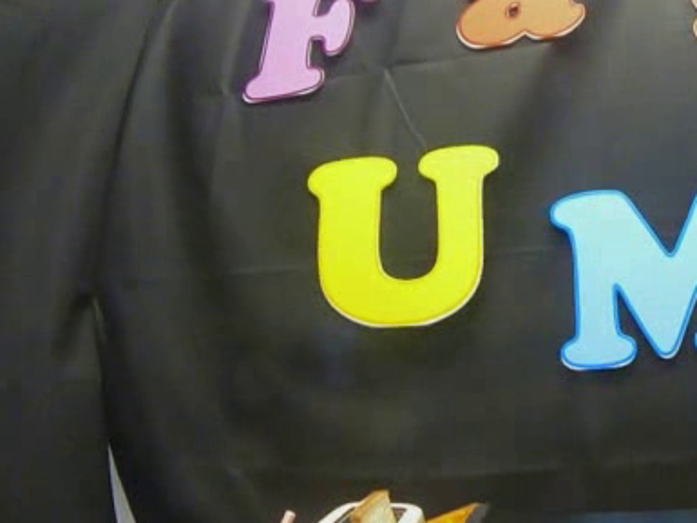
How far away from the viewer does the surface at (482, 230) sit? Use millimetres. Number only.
861
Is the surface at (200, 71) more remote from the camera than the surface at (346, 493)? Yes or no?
yes
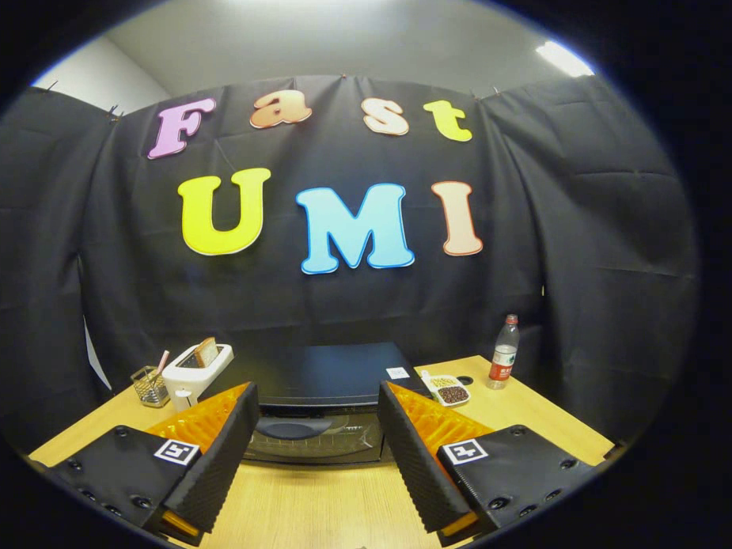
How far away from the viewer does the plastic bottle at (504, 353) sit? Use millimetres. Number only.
513
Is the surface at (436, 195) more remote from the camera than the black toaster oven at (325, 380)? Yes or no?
yes
